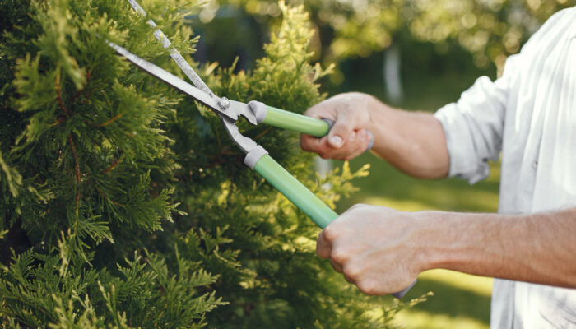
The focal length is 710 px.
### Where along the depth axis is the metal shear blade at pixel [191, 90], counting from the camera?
35.8 inches

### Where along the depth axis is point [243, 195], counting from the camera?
43.7 inches

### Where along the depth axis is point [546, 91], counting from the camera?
41.6 inches

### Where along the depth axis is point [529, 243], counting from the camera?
34.4 inches

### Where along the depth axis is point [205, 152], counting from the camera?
43.0 inches

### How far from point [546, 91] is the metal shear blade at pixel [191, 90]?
20.9 inches

